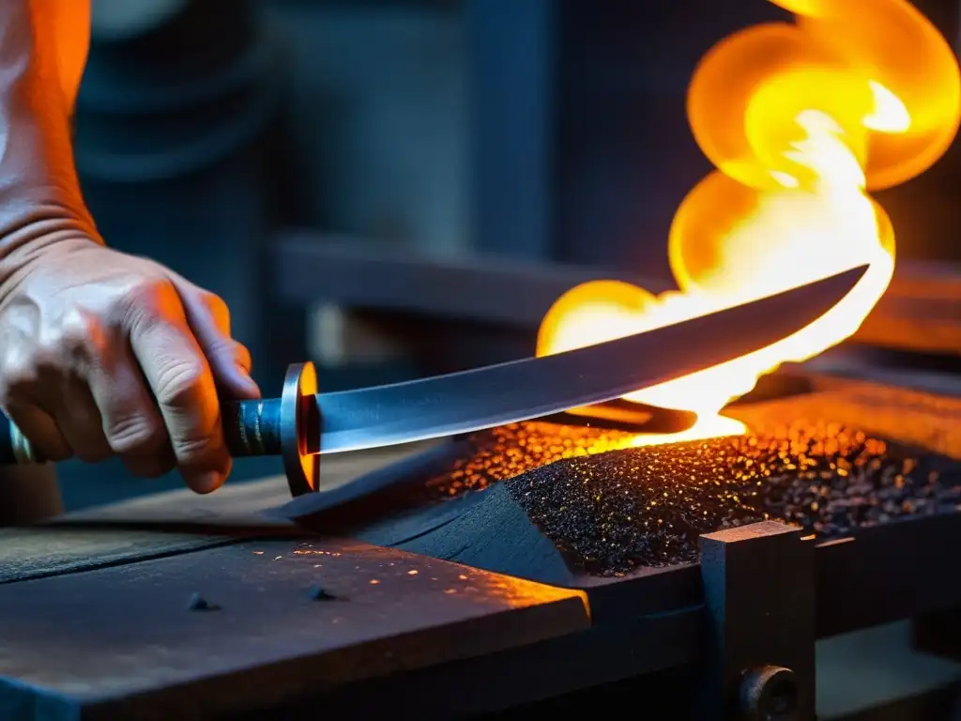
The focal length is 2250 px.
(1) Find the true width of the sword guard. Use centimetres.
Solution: 6.1 cm
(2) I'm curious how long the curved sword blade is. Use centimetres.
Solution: 27.7 cm
